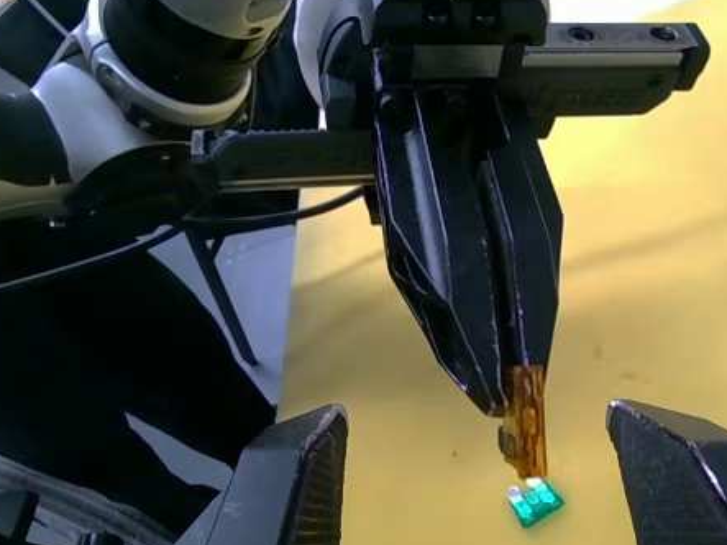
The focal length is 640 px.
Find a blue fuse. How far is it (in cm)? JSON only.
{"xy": [532, 503], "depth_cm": 23.7}
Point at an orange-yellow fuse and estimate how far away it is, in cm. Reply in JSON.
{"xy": [522, 435], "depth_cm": 10.7}
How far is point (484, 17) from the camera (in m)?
0.129
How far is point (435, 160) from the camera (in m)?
0.129
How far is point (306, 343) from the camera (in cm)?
35.7
